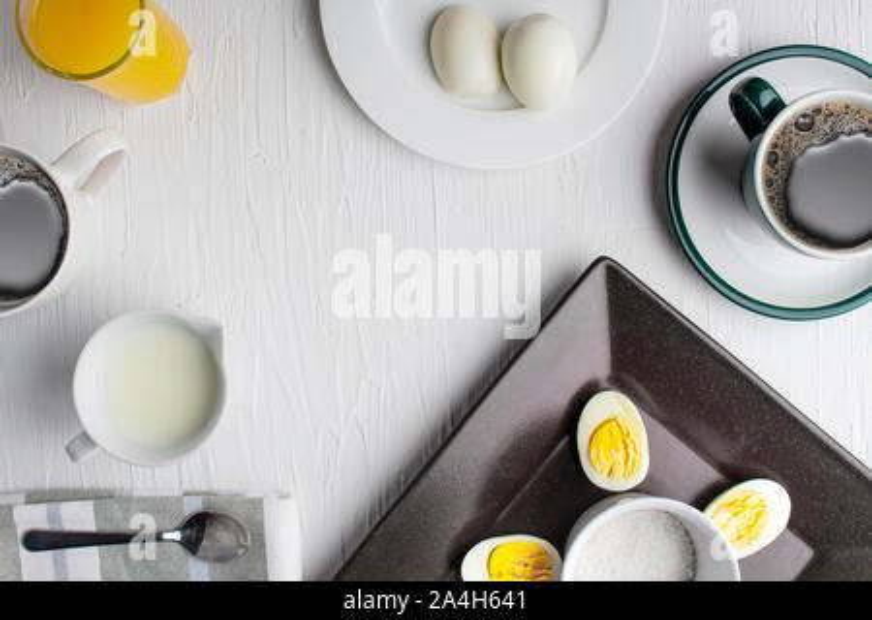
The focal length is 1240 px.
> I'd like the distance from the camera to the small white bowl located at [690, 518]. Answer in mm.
657 millimetres
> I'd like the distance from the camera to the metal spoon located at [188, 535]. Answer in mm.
710 millimetres
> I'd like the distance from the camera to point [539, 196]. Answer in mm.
722 millimetres
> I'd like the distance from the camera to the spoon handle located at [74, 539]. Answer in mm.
708 millimetres
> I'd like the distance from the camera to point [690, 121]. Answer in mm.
704 millimetres
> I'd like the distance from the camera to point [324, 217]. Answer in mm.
723 millimetres
